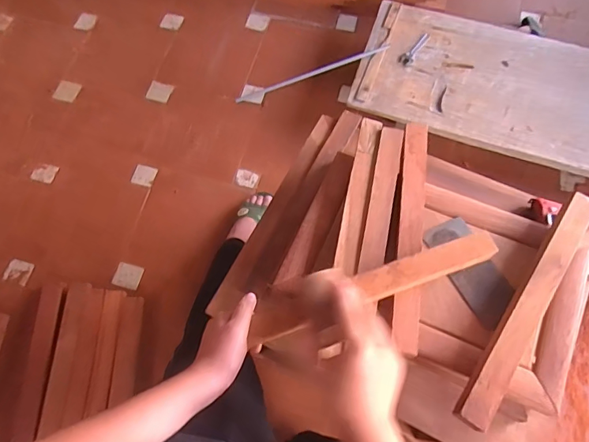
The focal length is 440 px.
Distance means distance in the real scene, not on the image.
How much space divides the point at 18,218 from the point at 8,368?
1.379ft

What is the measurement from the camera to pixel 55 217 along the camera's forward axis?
1.235 metres

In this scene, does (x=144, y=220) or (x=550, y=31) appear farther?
(x=550, y=31)

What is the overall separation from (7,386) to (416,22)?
1.540 meters

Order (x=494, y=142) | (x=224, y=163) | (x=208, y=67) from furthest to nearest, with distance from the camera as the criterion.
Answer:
(x=208, y=67)
(x=224, y=163)
(x=494, y=142)

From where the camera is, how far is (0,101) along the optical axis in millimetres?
1450

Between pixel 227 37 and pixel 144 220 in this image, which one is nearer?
pixel 144 220

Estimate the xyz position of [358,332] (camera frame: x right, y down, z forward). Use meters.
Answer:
(0.062, 0.109, 0.432)

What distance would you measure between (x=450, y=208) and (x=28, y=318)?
1059 millimetres

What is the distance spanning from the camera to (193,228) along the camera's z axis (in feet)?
4.111

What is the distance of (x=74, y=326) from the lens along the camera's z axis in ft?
3.513

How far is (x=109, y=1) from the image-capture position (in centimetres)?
166.1

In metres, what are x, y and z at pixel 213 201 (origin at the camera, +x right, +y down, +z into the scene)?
(-0.240, -0.057, 1.283)

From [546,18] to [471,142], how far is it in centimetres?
74.3

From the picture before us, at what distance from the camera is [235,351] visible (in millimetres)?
481

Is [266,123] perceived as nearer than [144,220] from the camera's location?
No

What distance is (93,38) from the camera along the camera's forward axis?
159.0cm

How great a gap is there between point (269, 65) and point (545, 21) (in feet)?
3.232

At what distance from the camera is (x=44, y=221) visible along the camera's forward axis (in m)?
1.232

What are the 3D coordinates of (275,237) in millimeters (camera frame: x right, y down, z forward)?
(-31, 26, 686)

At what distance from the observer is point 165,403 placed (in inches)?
16.98

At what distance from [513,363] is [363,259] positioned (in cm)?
20.7

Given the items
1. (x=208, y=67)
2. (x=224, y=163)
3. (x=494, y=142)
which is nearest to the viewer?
(x=494, y=142)
